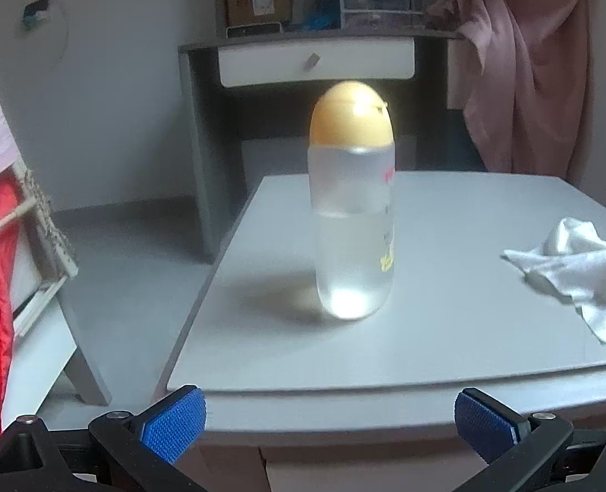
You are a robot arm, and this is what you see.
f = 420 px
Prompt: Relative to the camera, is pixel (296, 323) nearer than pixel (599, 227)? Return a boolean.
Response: true

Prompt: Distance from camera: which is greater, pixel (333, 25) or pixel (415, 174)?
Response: pixel (333, 25)

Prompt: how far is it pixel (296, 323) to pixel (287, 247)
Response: 11.1 centimetres

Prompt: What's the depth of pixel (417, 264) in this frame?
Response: 30.7 centimetres

